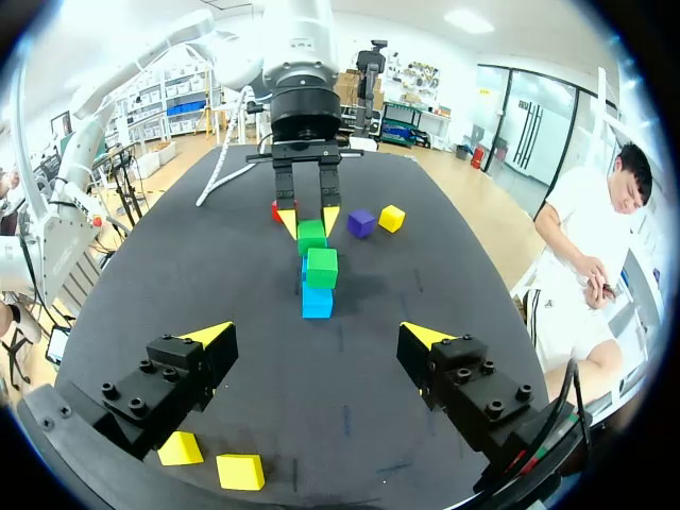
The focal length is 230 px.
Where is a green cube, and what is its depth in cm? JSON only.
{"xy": [322, 259], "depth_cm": 22.3}
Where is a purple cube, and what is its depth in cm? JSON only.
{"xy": [359, 222], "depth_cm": 33.1}
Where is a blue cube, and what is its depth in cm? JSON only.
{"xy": [317, 300], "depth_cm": 22.3}
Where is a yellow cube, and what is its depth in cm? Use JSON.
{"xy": [393, 217], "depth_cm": 35.3}
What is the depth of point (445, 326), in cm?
23.6
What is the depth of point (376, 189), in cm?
47.9
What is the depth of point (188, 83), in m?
2.794
